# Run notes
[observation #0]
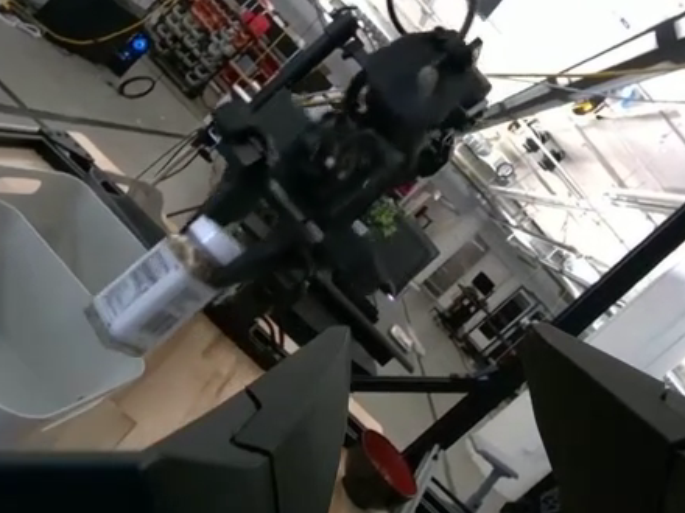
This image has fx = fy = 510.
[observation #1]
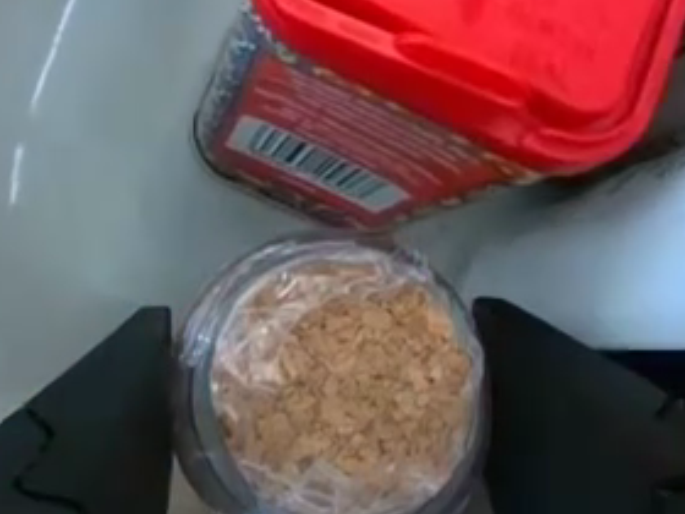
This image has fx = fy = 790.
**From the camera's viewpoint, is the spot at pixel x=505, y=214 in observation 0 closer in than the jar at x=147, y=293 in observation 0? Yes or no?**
No.

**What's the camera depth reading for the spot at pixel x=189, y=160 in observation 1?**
14 centimeters.

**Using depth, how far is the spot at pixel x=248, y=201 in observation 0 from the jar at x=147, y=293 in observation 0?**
10 centimeters.

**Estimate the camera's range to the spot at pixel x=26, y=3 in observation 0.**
399 centimeters.

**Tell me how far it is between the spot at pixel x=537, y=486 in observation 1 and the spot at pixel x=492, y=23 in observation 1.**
5 centimeters.

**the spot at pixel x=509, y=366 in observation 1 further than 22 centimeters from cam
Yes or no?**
No.

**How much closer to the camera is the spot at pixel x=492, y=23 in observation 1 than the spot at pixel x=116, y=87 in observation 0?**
420 centimeters.

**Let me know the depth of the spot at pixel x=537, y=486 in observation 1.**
9 centimeters.

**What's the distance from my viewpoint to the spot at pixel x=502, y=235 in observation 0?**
481 centimeters.

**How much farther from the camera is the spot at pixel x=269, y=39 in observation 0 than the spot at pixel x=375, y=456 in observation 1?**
436 centimeters.

